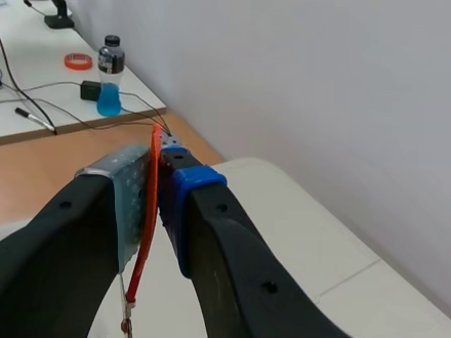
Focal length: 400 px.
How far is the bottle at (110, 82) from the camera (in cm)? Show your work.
Real size: about 22.3 cm
Endpoints: (110, 116), (112, 35)
Apparent size = sqrt((112 - 110)^2 + (116 - 35)^2) = 81 px
Depth = focal length * real size / apparent size = 400 * 22.3 / 81 = 110.1 cm
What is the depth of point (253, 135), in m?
0.94
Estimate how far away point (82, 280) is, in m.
0.09
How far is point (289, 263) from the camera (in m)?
0.55
